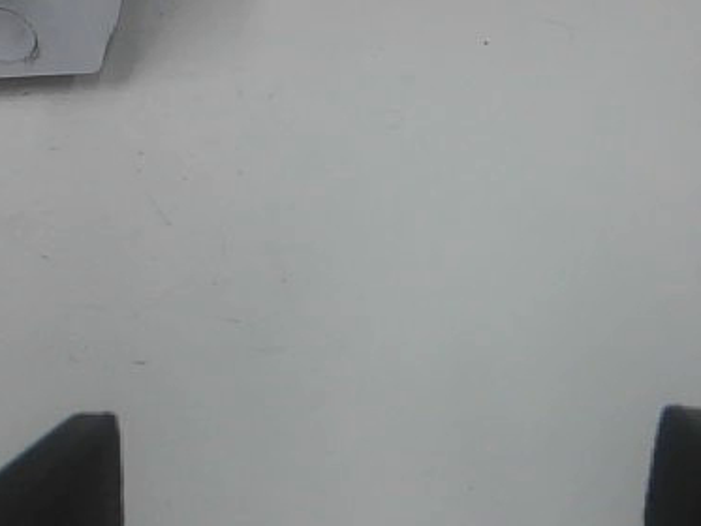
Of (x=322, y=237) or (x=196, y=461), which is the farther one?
(x=322, y=237)

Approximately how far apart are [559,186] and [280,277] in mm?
150

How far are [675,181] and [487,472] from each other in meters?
0.193

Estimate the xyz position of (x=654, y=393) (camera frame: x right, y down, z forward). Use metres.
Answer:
(0.129, 0.055, 0.397)

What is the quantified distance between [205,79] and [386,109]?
10.6 centimetres

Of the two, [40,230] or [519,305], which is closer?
[519,305]

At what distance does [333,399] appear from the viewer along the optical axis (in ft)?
1.319

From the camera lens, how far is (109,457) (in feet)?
0.382

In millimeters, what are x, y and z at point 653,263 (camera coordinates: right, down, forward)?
(143, 0, 441)

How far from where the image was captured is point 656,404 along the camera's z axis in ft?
1.291

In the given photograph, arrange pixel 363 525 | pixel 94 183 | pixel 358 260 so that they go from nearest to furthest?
pixel 363 525 → pixel 358 260 → pixel 94 183

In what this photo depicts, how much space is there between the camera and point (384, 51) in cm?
54.9

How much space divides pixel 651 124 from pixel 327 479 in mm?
265

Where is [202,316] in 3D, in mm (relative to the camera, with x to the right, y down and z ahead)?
(-68, 24, 433)

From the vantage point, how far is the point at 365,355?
41.5 cm

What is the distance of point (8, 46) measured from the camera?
0.500 metres

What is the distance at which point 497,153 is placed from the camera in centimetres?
49.2

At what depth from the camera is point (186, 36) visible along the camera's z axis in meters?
0.562

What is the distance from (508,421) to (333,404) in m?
0.074

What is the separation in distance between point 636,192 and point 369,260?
14.2 cm

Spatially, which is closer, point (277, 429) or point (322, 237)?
point (277, 429)

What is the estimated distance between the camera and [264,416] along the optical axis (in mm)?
399

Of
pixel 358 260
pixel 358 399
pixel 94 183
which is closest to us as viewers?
pixel 358 399
